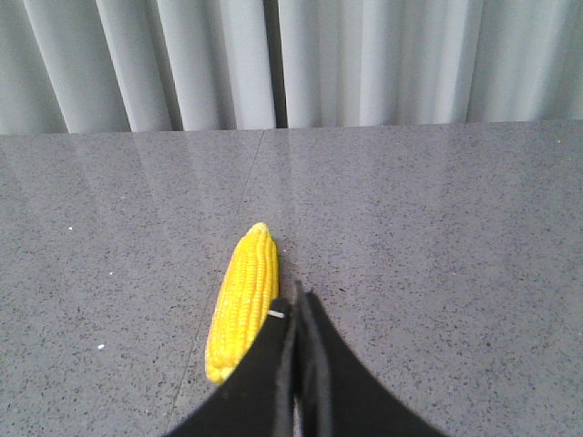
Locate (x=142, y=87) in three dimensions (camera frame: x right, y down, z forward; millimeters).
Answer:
(-231, -190, 714)

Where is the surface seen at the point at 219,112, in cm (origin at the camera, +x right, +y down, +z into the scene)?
(-11.6, -15.9, 74.7)

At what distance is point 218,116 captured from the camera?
2.457ft

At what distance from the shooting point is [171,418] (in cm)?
32.3

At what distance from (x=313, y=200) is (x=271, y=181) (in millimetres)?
75

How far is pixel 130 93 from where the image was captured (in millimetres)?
711

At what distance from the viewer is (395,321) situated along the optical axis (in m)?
0.38

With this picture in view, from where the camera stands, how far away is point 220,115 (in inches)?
29.49

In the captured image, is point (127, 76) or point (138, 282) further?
point (127, 76)

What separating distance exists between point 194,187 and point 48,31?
0.34m

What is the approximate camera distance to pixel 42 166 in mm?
665

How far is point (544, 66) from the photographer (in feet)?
2.09

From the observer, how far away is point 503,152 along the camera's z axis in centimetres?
60.2

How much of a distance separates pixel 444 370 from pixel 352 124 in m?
0.46

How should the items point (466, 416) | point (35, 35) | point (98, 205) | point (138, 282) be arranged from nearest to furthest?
1. point (466, 416)
2. point (138, 282)
3. point (98, 205)
4. point (35, 35)

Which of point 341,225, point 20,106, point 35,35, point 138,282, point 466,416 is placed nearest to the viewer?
point 466,416

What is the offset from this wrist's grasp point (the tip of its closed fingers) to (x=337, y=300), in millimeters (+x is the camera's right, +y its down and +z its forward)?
(41, 52, 288)

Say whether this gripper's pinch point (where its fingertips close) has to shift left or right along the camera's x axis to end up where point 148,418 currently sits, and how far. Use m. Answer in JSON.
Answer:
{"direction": "left", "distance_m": 0.104}

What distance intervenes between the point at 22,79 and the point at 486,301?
2.494 ft

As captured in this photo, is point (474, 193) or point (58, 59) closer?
point (474, 193)

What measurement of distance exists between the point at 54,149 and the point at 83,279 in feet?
1.14

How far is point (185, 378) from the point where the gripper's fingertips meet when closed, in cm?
26.7

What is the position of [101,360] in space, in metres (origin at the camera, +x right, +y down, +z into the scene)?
(-0.152, 0.124, 0.369)

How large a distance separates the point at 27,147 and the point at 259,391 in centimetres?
78.1

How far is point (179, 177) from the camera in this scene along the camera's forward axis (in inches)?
23.97

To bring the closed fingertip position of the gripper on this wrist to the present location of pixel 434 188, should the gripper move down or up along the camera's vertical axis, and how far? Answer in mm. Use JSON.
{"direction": "up", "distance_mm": 55}
